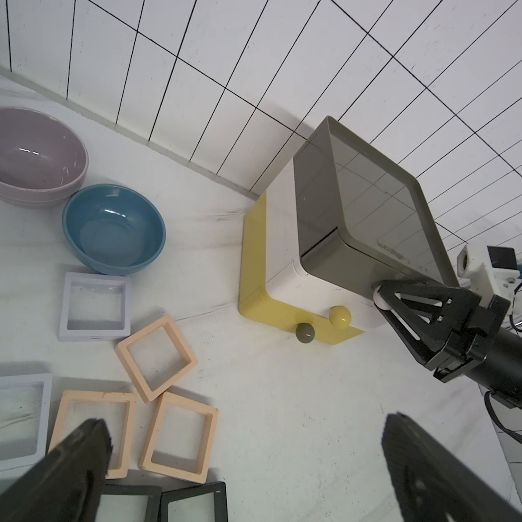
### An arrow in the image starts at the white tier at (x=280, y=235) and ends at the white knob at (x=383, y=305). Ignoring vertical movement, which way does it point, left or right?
Right

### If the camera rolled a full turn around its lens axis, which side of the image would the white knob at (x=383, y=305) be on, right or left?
Right

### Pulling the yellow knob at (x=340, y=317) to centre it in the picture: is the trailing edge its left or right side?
Right

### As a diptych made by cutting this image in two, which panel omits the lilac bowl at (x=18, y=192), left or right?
Right

